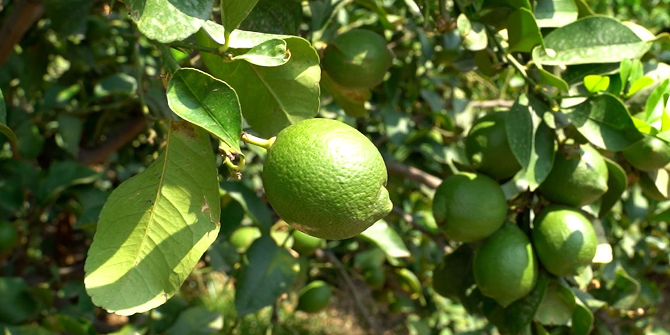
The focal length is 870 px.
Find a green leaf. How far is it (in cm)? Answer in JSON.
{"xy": [156, 226], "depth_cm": 41.3}
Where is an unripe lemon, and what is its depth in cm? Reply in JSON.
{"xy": [325, 178], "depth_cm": 40.5}
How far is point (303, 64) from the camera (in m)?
0.437
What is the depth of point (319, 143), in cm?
41.1
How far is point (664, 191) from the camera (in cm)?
54.7
